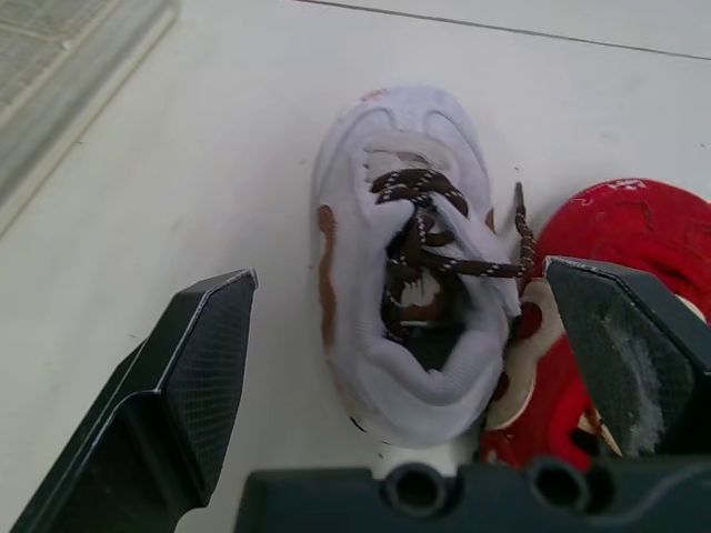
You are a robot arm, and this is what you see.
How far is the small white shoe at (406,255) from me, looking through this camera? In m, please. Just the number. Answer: 0.123
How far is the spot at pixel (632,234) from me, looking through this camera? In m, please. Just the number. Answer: 0.155
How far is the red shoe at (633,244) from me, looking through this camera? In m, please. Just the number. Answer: 0.153
